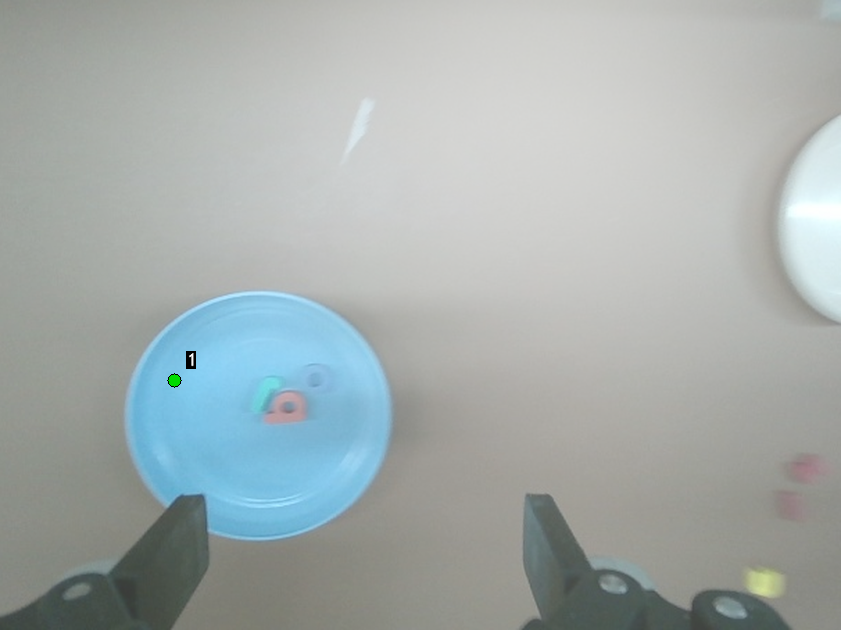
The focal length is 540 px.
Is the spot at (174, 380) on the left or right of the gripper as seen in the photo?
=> I'd say left.
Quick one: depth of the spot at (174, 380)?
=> It's 41.8 cm away.
